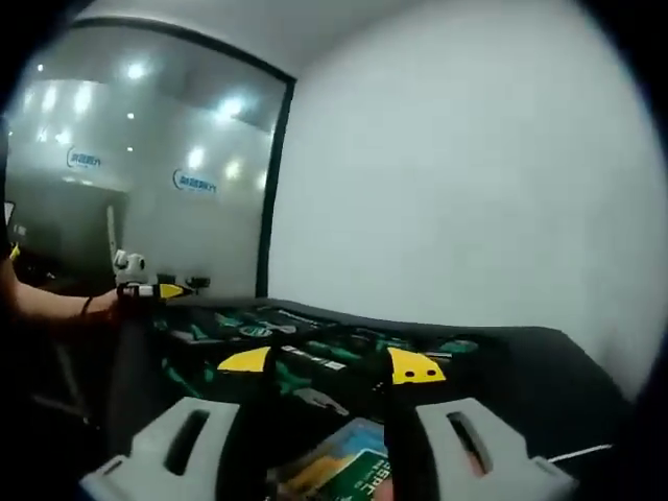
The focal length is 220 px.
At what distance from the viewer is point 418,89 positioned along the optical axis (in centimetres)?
67.1

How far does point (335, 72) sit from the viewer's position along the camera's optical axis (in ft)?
3.388

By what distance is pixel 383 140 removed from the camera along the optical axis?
77.1 centimetres

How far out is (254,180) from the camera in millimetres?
1165

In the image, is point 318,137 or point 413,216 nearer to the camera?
point 413,216

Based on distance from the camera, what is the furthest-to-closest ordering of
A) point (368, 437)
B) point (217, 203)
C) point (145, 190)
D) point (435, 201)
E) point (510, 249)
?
1. point (217, 203)
2. point (145, 190)
3. point (435, 201)
4. point (510, 249)
5. point (368, 437)

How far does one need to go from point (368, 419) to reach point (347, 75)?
4.546ft

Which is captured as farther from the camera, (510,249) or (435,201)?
(435,201)

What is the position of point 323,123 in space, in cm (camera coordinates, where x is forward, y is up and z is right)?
(103.0, 66.5, -4.5)

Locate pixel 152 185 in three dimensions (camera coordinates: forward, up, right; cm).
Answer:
(74.6, 30.0, -83.0)

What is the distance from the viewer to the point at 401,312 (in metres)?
0.657

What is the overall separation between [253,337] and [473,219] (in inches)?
24.19

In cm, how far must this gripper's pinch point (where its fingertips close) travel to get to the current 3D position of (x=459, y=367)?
17.4

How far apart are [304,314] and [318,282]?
0.384m

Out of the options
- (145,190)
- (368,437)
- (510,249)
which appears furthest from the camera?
(145,190)

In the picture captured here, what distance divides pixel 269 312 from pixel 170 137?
1005 mm

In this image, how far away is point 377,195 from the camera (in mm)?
769

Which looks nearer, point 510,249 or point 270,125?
point 510,249

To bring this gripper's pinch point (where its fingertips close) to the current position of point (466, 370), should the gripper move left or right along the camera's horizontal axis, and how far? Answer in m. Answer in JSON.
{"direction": "right", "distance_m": 0.140}

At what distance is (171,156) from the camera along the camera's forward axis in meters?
0.802

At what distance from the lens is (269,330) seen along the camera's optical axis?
359 mm

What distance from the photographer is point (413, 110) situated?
0.684m

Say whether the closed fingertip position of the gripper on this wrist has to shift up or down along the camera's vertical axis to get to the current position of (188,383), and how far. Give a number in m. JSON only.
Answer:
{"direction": "down", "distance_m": 0.062}

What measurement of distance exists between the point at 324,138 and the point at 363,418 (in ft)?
3.652

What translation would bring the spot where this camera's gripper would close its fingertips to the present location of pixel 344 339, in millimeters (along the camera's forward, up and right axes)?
(220, -95, 11)

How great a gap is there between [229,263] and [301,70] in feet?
4.969

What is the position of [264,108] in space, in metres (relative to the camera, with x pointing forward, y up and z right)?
(1.193, 0.935, -0.441)
